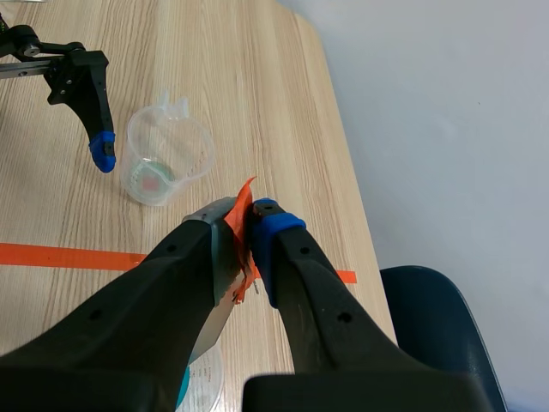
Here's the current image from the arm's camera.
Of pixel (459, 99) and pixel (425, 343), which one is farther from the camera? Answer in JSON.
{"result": "pixel (459, 99)"}
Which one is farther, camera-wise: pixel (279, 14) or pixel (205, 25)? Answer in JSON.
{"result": "pixel (279, 14)"}
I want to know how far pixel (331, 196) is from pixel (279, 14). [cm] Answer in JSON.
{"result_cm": 47.7}
